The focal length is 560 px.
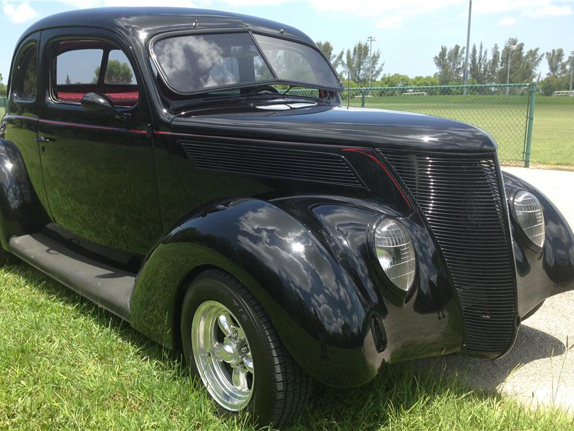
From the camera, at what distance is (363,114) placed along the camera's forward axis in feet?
9.51

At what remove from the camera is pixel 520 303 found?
270cm

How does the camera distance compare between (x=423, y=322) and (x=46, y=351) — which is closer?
(x=423, y=322)

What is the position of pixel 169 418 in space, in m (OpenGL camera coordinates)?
(-0.52, -0.90, -2.46)

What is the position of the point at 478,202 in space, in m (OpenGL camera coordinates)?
(0.84, 0.06, -2.45)

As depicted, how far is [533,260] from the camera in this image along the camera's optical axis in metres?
2.82

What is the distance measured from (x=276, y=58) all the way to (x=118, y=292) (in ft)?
5.81

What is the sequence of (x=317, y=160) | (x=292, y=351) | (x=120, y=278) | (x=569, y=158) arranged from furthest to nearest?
(x=569, y=158), (x=120, y=278), (x=317, y=160), (x=292, y=351)

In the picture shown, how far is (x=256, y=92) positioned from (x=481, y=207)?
5.33ft

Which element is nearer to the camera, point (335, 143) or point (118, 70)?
point (335, 143)

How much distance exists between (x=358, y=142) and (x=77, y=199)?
2.17 meters

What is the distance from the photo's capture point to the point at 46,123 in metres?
3.89

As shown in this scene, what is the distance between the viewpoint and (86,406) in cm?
253

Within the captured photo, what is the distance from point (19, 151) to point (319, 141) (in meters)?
2.80

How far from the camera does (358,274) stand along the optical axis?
2.22 metres

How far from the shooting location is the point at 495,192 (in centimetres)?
249

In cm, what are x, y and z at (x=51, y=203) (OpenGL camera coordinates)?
(-173, 9, -403)

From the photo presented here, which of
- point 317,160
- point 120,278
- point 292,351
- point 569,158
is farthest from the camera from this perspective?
point 569,158

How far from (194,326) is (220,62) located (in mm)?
1639

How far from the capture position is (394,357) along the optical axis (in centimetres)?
228

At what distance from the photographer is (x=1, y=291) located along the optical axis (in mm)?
3886

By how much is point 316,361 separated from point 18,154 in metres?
3.22

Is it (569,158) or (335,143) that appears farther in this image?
(569,158)
